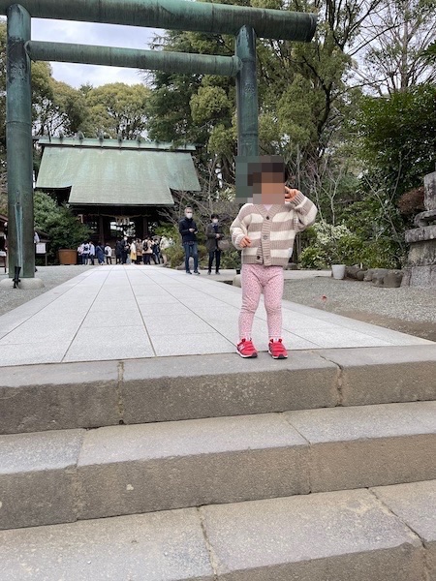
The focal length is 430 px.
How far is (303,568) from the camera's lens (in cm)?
149

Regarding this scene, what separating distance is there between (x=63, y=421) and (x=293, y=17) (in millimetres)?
7553

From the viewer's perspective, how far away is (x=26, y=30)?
7.12m

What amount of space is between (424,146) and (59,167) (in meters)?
24.5

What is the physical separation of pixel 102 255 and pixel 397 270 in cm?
2117

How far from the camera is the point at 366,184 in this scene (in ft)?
31.9

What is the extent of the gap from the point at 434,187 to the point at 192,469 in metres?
6.74

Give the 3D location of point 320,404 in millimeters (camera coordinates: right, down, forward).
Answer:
(541, 603, 2262)

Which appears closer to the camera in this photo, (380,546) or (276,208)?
(380,546)

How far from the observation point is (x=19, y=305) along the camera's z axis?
5.67 meters

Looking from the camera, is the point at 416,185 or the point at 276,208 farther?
the point at 416,185

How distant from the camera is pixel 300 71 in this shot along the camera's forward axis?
55.3ft

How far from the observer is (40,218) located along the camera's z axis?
24.1 metres

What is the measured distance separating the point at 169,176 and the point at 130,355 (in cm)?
2653

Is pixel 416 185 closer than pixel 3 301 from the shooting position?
No

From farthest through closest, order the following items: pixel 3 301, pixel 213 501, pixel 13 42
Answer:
pixel 13 42, pixel 3 301, pixel 213 501

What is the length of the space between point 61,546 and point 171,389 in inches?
31.0

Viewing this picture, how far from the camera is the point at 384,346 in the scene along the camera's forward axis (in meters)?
2.81

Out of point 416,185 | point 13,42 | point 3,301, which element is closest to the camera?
point 3,301

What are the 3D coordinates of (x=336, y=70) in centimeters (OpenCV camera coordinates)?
(438, -813, 1576)

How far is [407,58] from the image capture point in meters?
17.0

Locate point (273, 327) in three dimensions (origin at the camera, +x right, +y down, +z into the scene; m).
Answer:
(0.35, 0.24, 2.70)

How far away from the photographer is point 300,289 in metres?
7.68
